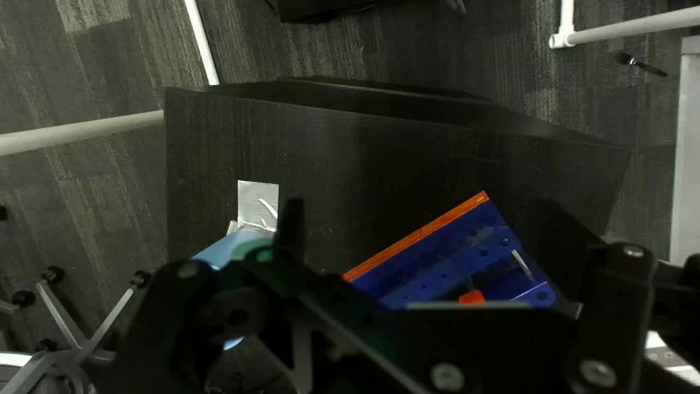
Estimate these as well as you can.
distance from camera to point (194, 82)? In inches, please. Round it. Estimated at 56in.
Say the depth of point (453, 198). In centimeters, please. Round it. 43cm, roughly.
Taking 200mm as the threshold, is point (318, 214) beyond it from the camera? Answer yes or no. Yes.
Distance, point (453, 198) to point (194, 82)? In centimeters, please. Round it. Estimated: 127cm.
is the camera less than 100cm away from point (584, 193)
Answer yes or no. Yes.
